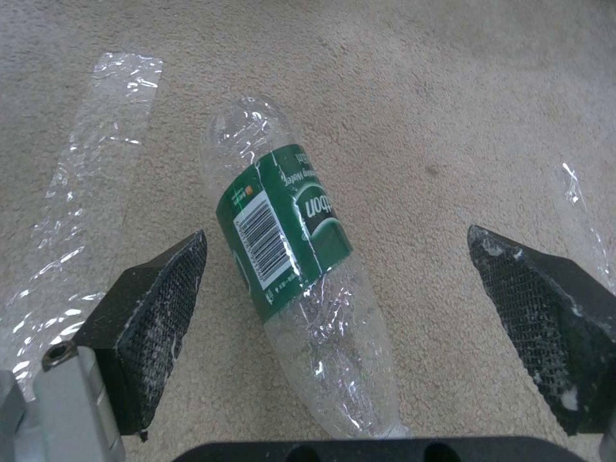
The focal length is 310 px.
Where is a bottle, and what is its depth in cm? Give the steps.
Pixel: (307, 281)
Endpoints: (252, 298), (355, 253)
Size in the image = √((355 - 252)² + (298 - 253)²) = 112 px
Physical size ≈ 5.8 cm
Distance = focal length × physical size / size in the image = 310 × 5.8 / 112 = 16.1 cm
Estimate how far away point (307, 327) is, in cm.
15.3
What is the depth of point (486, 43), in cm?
39.5
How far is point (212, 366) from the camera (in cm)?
18.3
